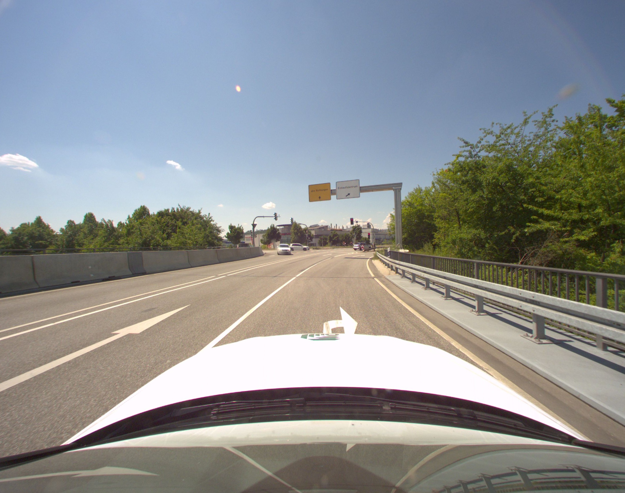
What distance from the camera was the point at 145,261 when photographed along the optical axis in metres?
12.5

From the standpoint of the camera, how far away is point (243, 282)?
31.5ft

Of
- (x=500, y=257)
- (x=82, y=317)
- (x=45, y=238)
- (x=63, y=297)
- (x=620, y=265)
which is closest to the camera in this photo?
(x=82, y=317)

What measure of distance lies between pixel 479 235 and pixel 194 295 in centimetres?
1604

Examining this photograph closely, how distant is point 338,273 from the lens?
41.3ft

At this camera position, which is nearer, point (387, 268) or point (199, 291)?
point (199, 291)

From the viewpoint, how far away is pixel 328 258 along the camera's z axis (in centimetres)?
2502

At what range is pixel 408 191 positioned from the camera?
27907 mm

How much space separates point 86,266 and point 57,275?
41.5 inches

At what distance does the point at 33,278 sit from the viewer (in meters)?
7.95

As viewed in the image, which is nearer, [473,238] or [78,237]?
[473,238]

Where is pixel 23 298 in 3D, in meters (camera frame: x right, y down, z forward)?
(-8.58, 1.54, 6.85)

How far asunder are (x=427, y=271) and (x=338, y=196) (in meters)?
20.6

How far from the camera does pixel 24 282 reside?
25.3 ft

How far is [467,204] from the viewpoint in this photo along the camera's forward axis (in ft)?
48.1

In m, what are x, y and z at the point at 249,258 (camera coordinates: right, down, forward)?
(-7.25, 1.40, 25.36)

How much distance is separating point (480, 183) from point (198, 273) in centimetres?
1742

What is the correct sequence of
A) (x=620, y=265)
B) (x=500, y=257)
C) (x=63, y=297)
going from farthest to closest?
(x=500, y=257) > (x=620, y=265) > (x=63, y=297)

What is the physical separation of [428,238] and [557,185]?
19.2 metres

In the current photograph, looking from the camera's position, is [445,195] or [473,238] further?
[445,195]

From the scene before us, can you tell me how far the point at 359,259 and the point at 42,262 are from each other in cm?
2239

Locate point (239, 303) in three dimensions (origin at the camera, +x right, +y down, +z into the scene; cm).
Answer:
(-205, 153, 621)

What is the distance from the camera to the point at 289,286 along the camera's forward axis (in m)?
8.71
